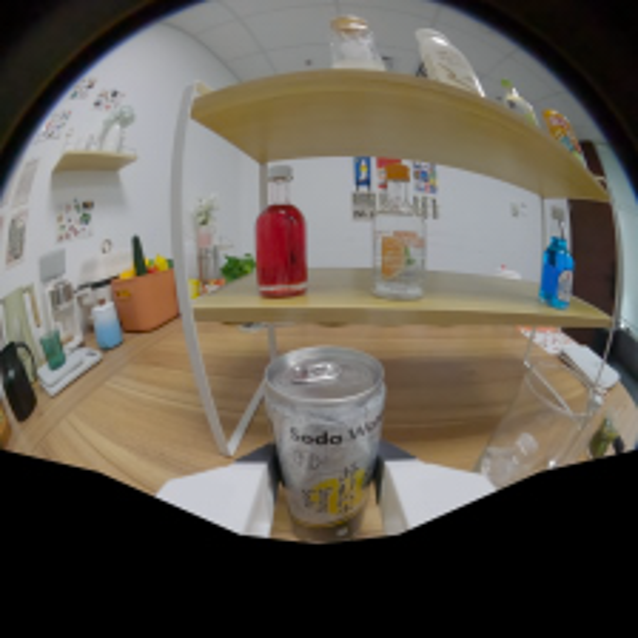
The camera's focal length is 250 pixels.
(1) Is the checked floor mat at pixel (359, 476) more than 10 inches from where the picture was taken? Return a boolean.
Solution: I don't see the checked floor mat anywhere in the frame.
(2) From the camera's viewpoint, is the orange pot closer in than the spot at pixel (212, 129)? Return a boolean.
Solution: False
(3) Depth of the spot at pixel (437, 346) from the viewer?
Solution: Depth: 18.0 inches.
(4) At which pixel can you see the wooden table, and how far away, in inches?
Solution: (158, 414), 10.4 inches
